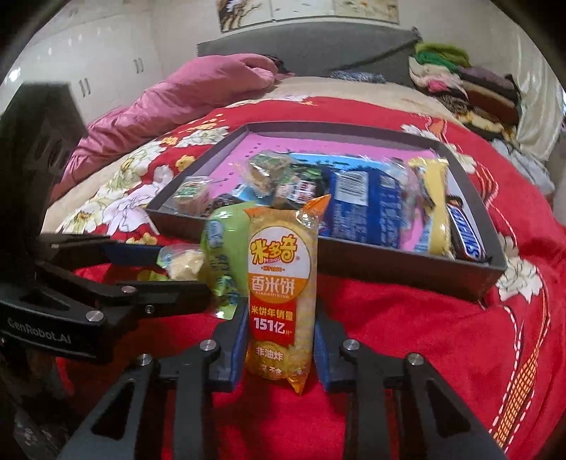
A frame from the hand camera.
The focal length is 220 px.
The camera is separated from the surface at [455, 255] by 11.5 centimetres.
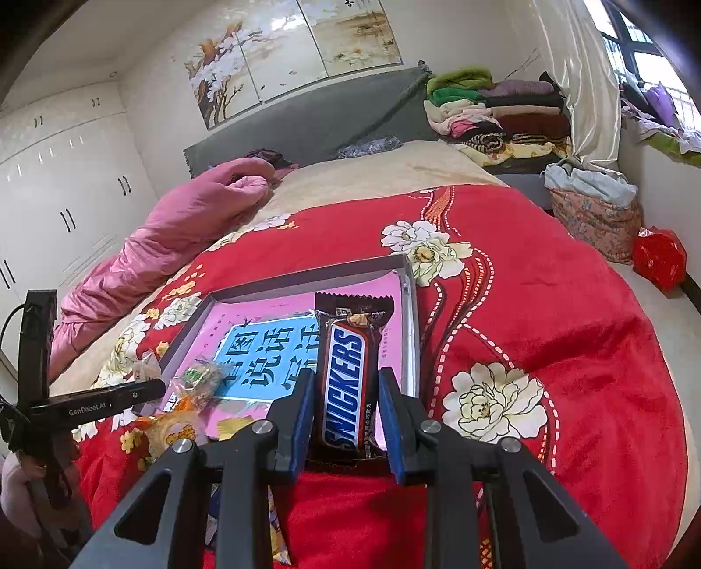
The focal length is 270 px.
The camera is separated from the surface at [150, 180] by 209.4 centimetres.
